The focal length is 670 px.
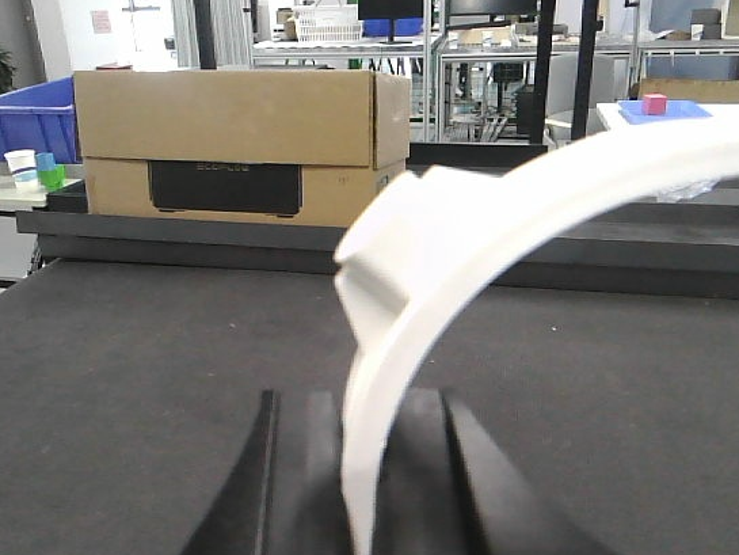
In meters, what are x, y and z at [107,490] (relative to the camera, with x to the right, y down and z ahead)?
(-0.226, 0.184, 0.587)

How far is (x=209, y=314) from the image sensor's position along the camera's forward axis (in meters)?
0.891

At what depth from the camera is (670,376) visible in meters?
0.725

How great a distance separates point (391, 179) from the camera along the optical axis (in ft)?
3.370

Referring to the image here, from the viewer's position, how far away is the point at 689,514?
1.796ft

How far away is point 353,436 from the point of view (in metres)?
0.085

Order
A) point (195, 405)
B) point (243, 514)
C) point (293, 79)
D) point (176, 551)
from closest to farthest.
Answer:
point (243, 514), point (176, 551), point (195, 405), point (293, 79)

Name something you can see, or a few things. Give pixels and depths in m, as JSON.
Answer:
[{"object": "PVC pipe", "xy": [494, 227], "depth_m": 0.083}, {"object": "blue bin", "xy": [27, 117], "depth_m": 1.643}, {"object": "cardboard box", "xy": [236, 144], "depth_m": 0.964}]

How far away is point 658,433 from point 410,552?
63.0 cm

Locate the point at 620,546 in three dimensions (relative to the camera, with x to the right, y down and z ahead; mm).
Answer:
(187, 201, 518)

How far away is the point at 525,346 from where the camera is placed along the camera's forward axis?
78.7 centimetres

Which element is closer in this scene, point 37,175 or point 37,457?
point 37,457

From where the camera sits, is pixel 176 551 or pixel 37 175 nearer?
pixel 176 551

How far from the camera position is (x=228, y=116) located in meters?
0.953

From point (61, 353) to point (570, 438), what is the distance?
1.912ft

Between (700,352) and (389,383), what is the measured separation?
30.62 inches

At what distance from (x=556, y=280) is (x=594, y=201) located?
2.829 ft

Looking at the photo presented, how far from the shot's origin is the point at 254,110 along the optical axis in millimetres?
942
